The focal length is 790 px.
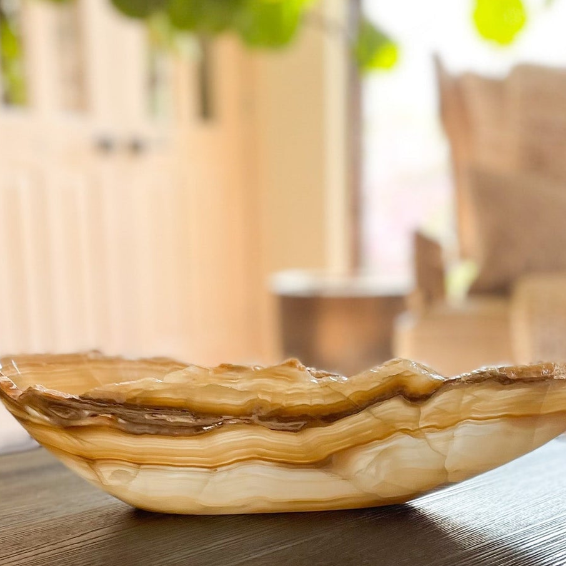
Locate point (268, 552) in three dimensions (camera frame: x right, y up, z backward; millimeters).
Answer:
(-7, -142, -412)

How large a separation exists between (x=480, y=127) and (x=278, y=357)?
1153 millimetres

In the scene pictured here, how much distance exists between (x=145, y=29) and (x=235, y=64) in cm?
52

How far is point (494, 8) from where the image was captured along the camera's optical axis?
1.72 meters

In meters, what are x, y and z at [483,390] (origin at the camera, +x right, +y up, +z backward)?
(0.11, -0.06, -0.42)

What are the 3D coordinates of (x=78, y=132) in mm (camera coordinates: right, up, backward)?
(-673, 496, -2573)

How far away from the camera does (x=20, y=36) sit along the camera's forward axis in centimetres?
240

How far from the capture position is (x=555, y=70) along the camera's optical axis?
173cm

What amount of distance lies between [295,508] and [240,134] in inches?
114

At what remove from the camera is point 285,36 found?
2.08 m

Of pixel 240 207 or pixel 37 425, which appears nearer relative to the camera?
pixel 37 425

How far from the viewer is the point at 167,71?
2976 mm

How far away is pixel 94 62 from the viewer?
8.62 feet

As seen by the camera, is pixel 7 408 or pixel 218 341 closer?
pixel 7 408

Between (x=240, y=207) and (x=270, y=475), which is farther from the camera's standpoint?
(x=240, y=207)

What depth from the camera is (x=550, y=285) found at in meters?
1.42

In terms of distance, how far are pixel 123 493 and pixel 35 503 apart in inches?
3.6

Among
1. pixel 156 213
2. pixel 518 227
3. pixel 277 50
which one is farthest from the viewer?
pixel 156 213

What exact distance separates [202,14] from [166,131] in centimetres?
106

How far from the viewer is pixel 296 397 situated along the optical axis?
1.42 feet

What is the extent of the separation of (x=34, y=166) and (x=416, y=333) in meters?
1.43

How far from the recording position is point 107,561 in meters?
0.41

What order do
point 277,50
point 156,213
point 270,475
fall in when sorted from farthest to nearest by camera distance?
1. point 156,213
2. point 277,50
3. point 270,475
